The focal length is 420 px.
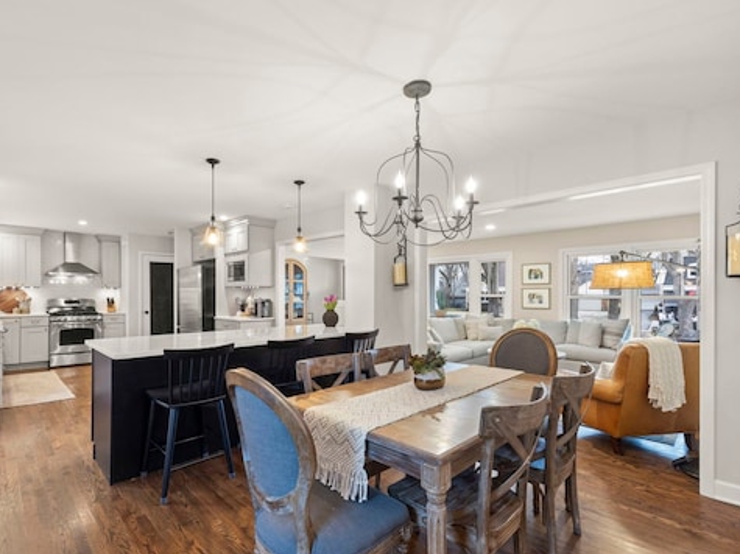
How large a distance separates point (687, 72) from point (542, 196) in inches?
46.9

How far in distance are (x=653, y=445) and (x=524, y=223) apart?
3.80m

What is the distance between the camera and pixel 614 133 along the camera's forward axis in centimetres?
313

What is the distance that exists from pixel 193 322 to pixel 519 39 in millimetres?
6060

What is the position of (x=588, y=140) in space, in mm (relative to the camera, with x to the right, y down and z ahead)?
(1592, -995, 3269)

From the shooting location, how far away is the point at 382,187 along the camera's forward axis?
441cm

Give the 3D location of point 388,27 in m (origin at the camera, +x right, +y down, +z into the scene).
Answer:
(0.07, -1.08, 1.87)

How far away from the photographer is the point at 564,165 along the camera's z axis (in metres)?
3.39

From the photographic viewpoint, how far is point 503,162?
365cm

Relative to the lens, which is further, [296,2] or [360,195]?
[360,195]

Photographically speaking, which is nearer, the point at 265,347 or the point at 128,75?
the point at 128,75

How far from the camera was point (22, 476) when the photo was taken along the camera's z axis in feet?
8.39

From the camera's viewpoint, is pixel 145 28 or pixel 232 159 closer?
pixel 145 28

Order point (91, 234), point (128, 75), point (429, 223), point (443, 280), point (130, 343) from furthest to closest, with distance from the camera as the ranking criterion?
point (443, 280) → point (91, 234) → point (429, 223) → point (130, 343) → point (128, 75)

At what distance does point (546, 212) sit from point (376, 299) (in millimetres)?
2934

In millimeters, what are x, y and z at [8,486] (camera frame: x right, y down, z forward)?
(-2314, 1343, 2424)

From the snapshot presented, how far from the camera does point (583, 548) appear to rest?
2055 mm

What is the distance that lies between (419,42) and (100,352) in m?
2.64

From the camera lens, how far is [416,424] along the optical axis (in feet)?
5.36

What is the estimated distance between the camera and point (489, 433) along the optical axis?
1352 mm

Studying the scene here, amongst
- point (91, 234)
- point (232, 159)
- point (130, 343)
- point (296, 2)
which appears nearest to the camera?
point (296, 2)

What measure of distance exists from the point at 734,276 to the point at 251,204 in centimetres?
452

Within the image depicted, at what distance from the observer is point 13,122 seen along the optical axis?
8.61 feet
